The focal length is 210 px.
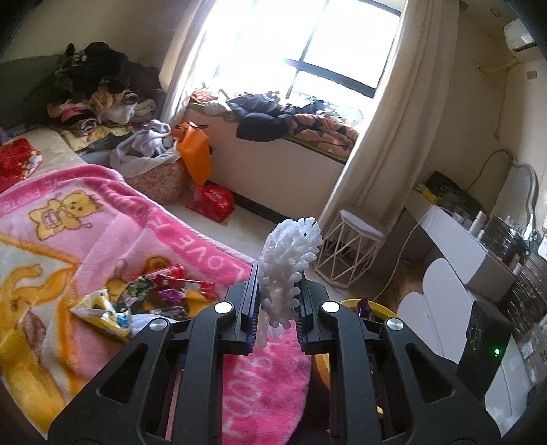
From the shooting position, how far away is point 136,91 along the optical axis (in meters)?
1.17

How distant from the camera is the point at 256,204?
1.71 meters

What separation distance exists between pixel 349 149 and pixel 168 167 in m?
1.24

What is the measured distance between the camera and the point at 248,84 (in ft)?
6.30

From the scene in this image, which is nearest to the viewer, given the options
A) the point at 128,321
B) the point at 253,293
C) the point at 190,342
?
the point at 190,342

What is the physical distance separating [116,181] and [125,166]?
81.5 cm

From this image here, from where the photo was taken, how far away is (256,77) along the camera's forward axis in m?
1.97

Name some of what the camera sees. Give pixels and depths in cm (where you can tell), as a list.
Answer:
- white desk (455, 240)
- pink blanket (103, 223): 35.6 cm
- red bag (210, 202): 146.8 cm
- orange bag (195, 151): 135.0 cm
- laundry basket (157, 178): 123.6 cm
- white wire stool (349, 246)

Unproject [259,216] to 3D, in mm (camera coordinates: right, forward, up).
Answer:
(-113, 1736, 8)

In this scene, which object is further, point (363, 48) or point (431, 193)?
point (363, 48)

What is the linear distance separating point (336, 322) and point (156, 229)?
1.360 feet

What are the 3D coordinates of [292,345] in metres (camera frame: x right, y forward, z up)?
(0.032, 0.305, -0.212)

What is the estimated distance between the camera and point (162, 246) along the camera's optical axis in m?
0.37

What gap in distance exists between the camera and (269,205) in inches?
66.27

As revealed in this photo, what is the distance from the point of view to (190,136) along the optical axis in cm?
130.5

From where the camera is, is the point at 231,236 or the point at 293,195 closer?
the point at 231,236

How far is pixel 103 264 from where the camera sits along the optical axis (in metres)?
0.27

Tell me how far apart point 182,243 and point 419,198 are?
4.261 ft
